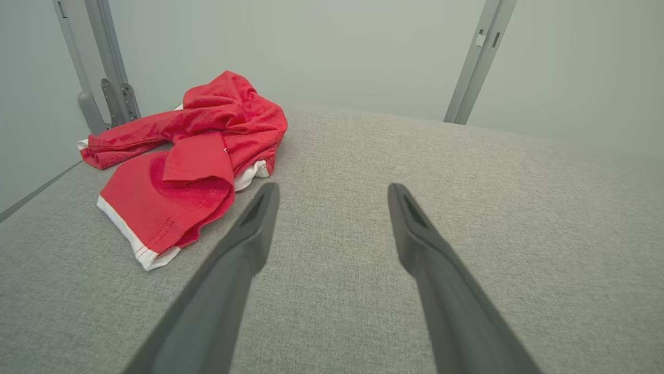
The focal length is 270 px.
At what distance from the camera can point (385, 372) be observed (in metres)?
0.161

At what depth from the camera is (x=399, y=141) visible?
36.1cm

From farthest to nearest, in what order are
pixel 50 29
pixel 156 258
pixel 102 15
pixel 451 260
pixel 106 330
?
1. pixel 102 15
2. pixel 50 29
3. pixel 156 258
4. pixel 106 330
5. pixel 451 260

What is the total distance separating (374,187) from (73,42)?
2.472 ft

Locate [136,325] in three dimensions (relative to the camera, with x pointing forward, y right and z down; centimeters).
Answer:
(16.0, -11.9, 8.4)

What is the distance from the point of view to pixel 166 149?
0.958 feet

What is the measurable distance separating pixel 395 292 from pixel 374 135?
0.740 ft

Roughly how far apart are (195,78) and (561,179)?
2.619ft

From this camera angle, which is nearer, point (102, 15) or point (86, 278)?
point (86, 278)

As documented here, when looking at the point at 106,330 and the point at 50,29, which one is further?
the point at 50,29

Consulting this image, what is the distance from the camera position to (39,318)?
0.500 feet

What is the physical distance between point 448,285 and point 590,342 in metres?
0.198

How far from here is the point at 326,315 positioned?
0.178 m

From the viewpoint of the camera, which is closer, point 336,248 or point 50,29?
point 336,248

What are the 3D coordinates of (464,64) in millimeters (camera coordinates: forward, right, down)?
(702, 345, -319)

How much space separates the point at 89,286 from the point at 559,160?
529 millimetres

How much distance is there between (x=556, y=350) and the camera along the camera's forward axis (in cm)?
17.6

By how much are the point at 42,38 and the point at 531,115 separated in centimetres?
120.2

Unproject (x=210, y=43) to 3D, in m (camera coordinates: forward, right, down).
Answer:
(0.653, -0.306, -0.361)

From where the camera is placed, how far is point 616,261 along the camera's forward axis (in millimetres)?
237

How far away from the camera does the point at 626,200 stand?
0.311m

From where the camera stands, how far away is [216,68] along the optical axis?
2.260 ft

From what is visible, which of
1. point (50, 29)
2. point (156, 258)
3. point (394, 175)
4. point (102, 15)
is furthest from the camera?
point (102, 15)
